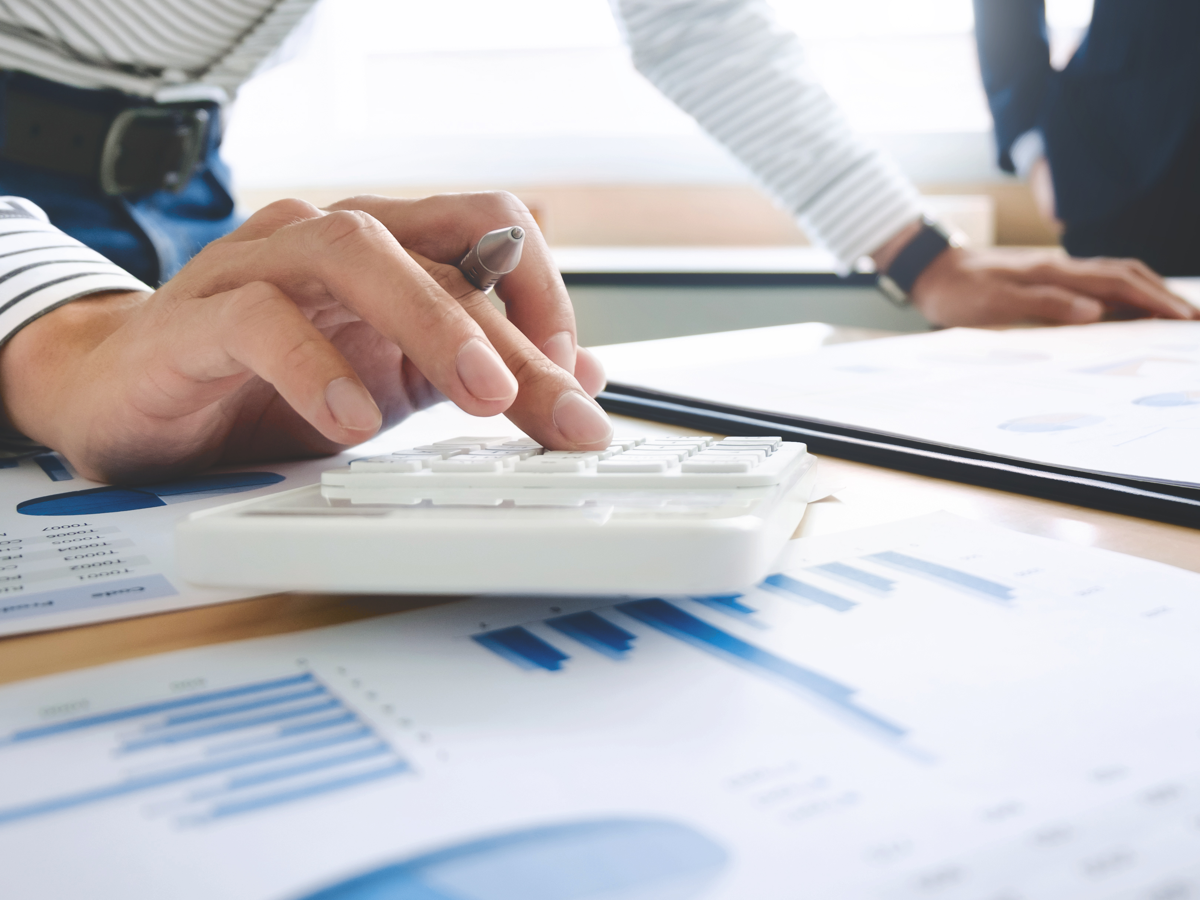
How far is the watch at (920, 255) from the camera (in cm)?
83.5
